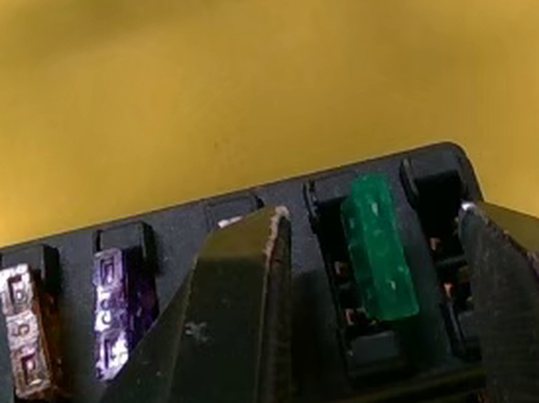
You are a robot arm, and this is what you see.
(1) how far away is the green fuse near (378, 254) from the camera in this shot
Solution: approx. 107 millimetres
